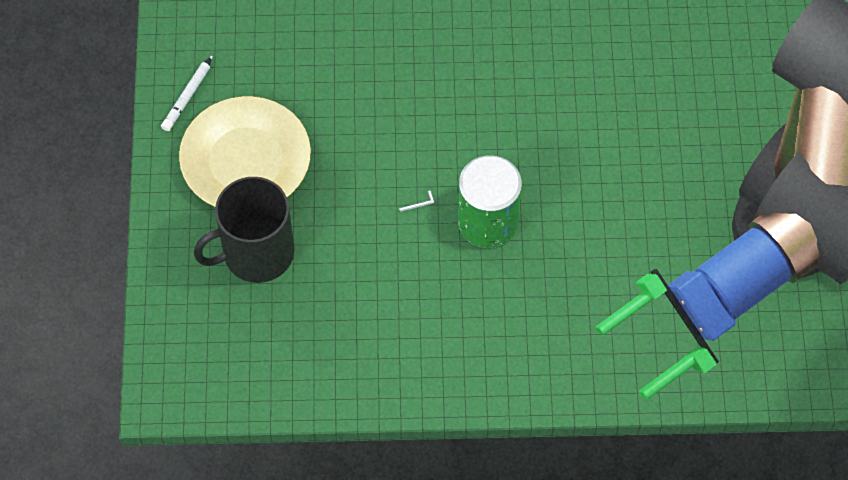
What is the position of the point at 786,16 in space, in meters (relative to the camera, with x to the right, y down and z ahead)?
(0.471, -0.290, 2.642)

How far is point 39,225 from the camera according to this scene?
11.149 feet

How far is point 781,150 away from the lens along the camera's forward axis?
2.306 metres

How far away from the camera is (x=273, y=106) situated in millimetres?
2562

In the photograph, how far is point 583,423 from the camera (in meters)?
2.396

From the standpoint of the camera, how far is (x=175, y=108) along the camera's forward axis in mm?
2568

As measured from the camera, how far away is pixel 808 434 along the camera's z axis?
3.236 m

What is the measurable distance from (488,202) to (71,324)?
1.141 metres

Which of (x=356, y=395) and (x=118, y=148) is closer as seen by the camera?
(x=356, y=395)

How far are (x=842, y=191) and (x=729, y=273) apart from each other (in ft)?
0.472

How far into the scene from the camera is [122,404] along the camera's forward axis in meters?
2.406

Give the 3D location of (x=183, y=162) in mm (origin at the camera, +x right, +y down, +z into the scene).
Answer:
(-299, -96, 2526)

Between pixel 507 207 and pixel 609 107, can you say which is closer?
pixel 507 207

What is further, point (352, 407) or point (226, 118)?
point (226, 118)

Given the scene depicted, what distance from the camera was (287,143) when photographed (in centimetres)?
255.0

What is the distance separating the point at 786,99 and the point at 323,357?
68.1cm

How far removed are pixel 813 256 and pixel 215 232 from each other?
713 millimetres
